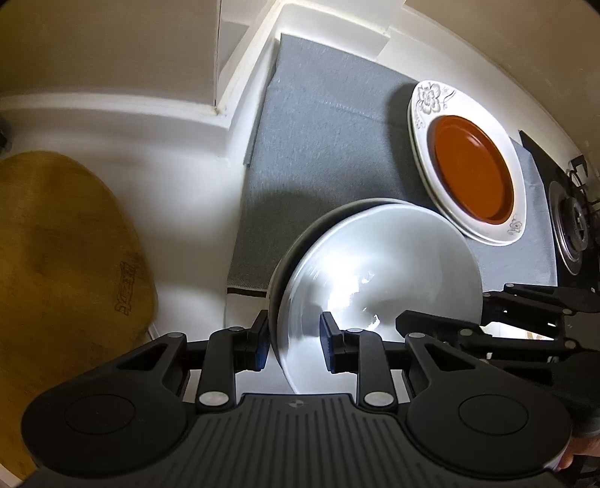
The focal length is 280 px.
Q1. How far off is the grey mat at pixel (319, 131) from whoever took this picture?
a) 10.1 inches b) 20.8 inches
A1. a) 10.1 inches

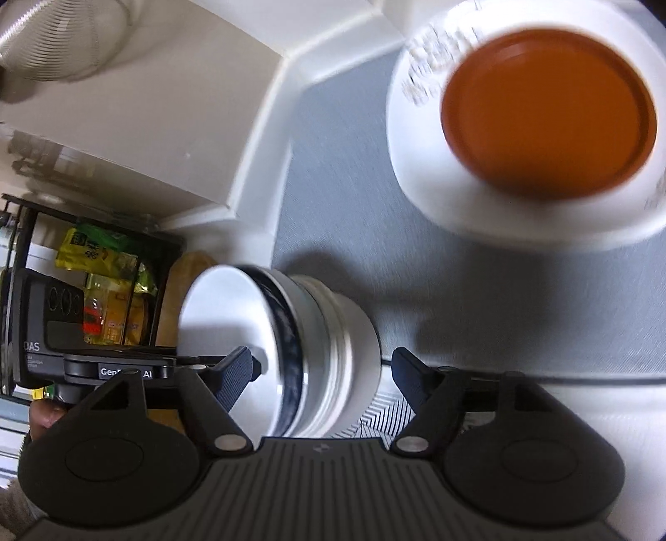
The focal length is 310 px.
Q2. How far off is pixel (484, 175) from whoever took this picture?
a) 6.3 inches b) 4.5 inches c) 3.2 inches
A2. a) 6.3 inches

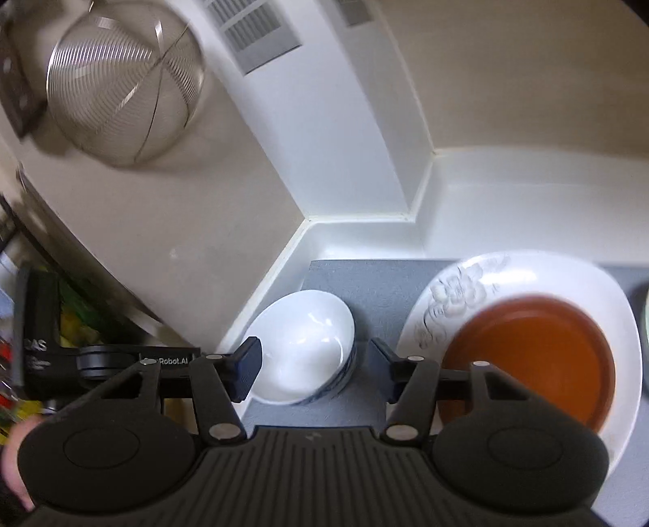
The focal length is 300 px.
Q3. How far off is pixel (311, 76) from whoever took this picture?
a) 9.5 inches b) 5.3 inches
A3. a) 9.5 inches

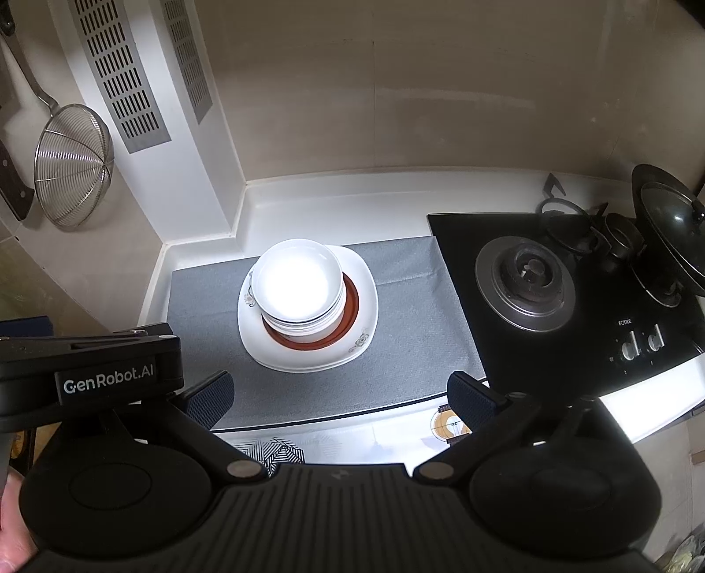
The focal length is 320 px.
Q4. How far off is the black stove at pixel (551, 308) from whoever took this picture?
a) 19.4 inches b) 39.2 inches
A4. a) 19.4 inches

